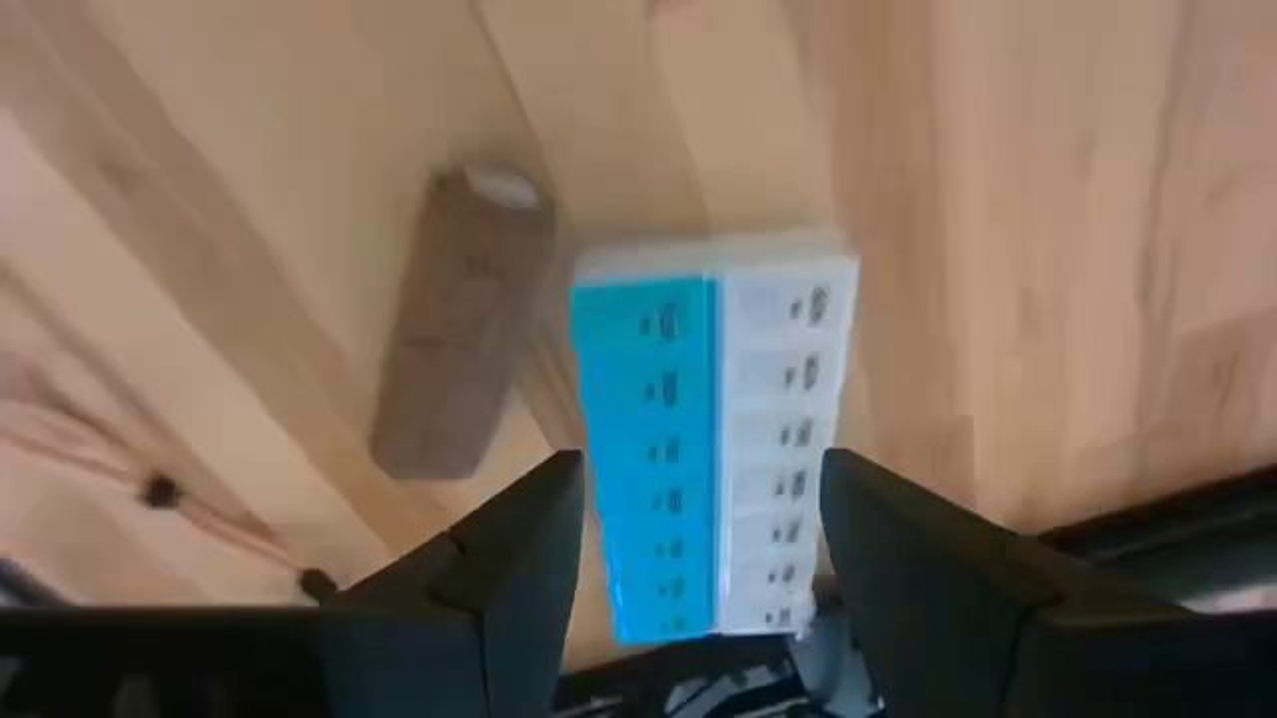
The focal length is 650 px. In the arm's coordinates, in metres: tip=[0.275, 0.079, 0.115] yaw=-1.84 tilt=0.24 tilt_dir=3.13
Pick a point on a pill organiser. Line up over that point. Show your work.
Pill organiser: pixel (713, 443)
Spot straight below the gripper: (648, 199)
Offset right in the image ≈ 0.022 m
Offset up in the image ≈ -0.079 m
Image right, in the arm's axes = (cos(yaw), sin(yaw)) = (cos(-1.84), sin(-1.84)) = (-0.266, -0.964)
Image up, in the arm's axes = (-sin(yaw), cos(yaw)) = (0.964, -0.266)
Move = offset right · image right + offset up · image up = 0.022 · (-0.266, -0.964) + (-0.079) · (0.964, -0.266) = (-0.082, 0.000) m
New position = tip + move = (0.275, 0.079) + (-0.082, 0.000) = (0.193, 0.079) m
Length of the move = √((-0.082)² + 0.000²) = 0.082 m
Lined up before the move (within 0.02 m)? 0.082 ≥ 0.02, so no
